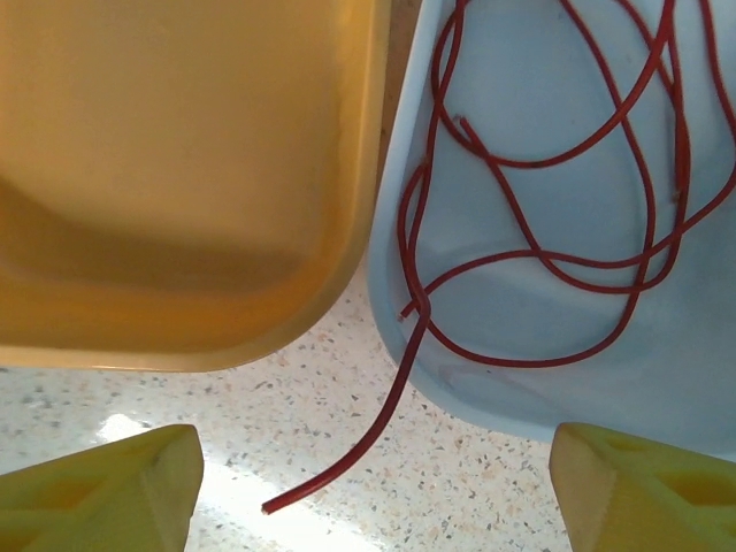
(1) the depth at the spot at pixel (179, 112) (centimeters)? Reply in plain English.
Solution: Along the camera's viewing axis, the spot at pixel (179, 112) is 17.8 cm out.
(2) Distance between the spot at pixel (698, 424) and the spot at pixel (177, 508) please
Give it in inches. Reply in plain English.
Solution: Straight-line distance, the spot at pixel (698, 424) to the spot at pixel (177, 508): 6.6 in.
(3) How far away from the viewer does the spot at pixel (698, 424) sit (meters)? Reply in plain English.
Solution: The spot at pixel (698, 424) appears at a camera distance of 0.157 m.
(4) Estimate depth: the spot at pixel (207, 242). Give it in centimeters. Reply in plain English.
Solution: Seen from the camera, the spot at pixel (207, 242) lies at a depth of 18.1 cm.
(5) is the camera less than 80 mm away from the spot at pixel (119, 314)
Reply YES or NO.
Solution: NO
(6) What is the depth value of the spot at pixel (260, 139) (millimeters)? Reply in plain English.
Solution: Seen from the camera, the spot at pixel (260, 139) lies at a depth of 182 mm.
